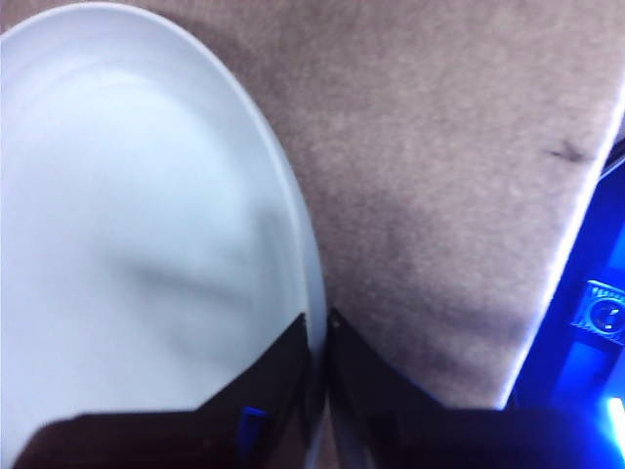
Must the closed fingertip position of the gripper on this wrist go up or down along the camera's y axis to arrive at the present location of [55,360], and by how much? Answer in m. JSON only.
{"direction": "down", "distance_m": 0.027}

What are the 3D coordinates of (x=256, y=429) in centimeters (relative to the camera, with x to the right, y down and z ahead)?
(-0.9, 2.7, 6.3)

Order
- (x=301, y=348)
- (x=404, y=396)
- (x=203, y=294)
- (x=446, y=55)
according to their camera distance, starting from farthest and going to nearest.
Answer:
(x=203, y=294) > (x=446, y=55) > (x=301, y=348) > (x=404, y=396)

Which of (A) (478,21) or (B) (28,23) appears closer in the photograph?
(A) (478,21)

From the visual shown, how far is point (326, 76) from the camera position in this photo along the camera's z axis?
139mm

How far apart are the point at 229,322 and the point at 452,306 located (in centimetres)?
7.7

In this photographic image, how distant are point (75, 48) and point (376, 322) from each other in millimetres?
152

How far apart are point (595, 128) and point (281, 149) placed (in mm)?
89

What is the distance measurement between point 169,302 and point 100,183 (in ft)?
0.185

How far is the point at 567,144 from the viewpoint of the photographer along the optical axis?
117mm

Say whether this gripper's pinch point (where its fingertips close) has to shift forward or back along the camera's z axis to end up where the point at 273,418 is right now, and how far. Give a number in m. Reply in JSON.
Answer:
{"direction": "back", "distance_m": 0.058}

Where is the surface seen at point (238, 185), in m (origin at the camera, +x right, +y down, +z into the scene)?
(-0.028, -0.017, 0.152)

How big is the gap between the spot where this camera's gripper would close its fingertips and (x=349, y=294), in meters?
0.015

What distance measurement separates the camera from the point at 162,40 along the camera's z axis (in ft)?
0.498

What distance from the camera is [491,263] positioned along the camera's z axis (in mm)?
126

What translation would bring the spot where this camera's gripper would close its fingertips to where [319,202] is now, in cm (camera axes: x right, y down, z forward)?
(0.0, -3.7, 1.0)

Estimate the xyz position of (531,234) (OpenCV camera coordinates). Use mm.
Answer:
(58, 0, 122)

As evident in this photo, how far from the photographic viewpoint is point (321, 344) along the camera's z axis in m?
0.117

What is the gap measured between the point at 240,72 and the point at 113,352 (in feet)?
0.397

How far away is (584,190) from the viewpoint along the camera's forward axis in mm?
117

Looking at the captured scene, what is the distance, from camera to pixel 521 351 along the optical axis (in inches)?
4.94

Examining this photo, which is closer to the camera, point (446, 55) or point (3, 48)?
point (446, 55)

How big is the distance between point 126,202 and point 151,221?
0.014 metres

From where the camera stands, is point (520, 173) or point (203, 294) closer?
point (520, 173)

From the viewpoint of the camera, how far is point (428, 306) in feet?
0.438

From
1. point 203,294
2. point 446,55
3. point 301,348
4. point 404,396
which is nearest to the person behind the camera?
point 404,396

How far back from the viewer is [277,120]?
14.7 centimetres
